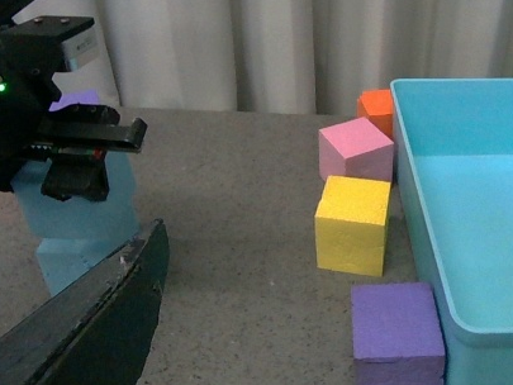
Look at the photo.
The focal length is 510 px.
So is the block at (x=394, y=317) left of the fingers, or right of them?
right
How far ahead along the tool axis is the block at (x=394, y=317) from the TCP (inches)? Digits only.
6.1
